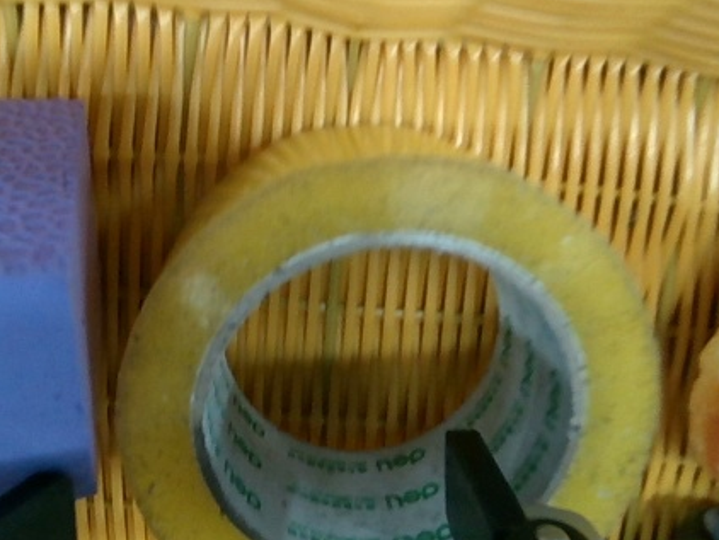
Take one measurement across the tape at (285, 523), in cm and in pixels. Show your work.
Actual size: about 10.9 cm
Edges: (121, 371), (657, 364)
Size in the image = sqrt((657 - 121)^2 + (371 - 364)^2) = 536 px
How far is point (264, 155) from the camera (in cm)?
15.3
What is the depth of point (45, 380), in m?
0.11
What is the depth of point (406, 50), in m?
0.16
